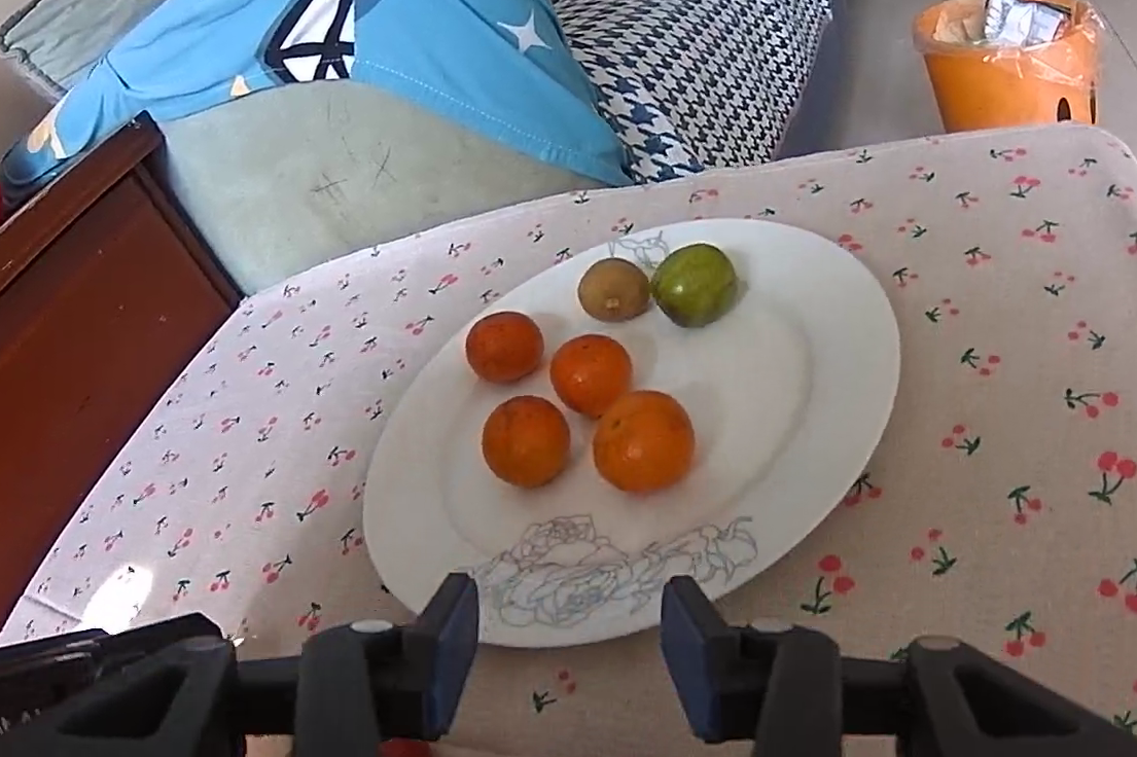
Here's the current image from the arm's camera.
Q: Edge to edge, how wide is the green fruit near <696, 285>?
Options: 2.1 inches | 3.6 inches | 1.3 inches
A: 1.3 inches
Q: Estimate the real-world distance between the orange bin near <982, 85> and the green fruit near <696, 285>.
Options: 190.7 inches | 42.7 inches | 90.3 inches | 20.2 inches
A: 20.2 inches
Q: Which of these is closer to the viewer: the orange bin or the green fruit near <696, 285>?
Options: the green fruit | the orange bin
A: the green fruit
